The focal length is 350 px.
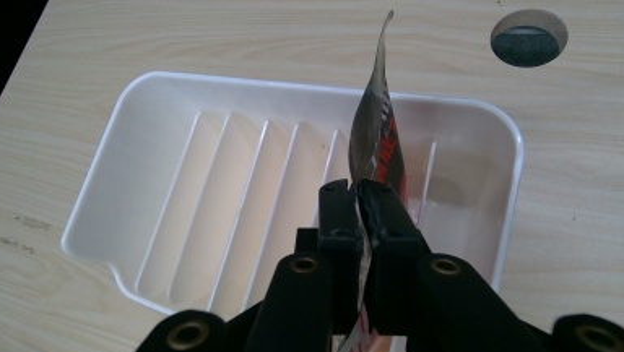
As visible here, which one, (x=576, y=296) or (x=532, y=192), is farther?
(x=532, y=192)

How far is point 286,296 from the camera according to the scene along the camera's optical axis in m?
0.061

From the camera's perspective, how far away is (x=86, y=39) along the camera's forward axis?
16.12 inches

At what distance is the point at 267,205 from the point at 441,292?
17.7 centimetres

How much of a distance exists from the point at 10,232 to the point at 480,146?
435 millimetres

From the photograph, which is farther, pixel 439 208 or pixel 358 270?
pixel 439 208

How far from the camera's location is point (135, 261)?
0.801 ft

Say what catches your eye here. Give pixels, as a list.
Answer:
- packet (377,125)

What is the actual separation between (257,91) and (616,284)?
0.758ft

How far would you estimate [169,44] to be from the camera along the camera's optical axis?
1.194 feet

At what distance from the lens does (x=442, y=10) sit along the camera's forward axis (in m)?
0.279

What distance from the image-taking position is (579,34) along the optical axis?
240 millimetres

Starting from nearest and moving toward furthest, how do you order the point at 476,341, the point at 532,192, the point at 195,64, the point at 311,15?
1. the point at 476,341
2. the point at 532,192
3. the point at 311,15
4. the point at 195,64

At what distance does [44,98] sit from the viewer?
403 millimetres

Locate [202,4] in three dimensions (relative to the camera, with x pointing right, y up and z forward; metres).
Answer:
(-0.112, 0.177, 0.366)

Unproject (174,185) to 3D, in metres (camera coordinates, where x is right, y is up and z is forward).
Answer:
(-0.089, -0.006, 0.231)

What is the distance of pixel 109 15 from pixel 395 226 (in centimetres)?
45.8

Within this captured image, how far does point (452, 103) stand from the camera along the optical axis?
16.0 cm
